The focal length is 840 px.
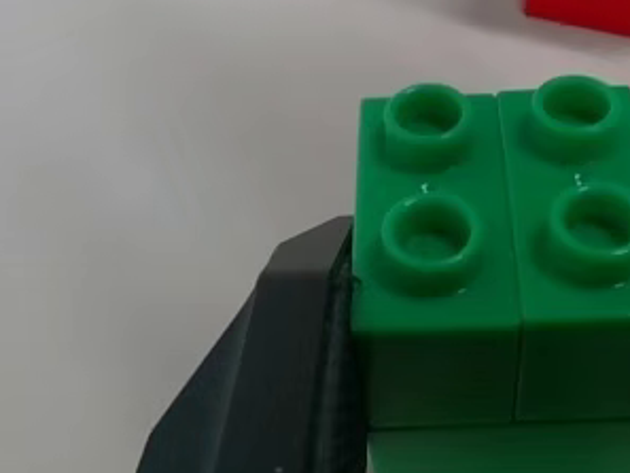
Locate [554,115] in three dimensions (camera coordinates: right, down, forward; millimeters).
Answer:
(26, -13, 89)

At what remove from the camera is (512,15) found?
0.162m

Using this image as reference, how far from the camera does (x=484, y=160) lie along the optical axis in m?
0.086

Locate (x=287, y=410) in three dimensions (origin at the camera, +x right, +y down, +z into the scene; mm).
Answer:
(-2, 13, 64)

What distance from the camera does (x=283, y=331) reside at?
0.071 m

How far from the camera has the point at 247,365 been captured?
68 mm

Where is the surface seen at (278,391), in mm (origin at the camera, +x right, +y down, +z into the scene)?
(-3, 12, 65)

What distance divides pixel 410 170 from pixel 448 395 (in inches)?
0.91

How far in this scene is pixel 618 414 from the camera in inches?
3.24

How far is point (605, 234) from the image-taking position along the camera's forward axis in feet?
0.254

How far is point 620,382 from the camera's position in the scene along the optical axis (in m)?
0.078

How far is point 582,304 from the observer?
7.2 cm

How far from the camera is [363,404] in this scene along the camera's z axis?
0.082m
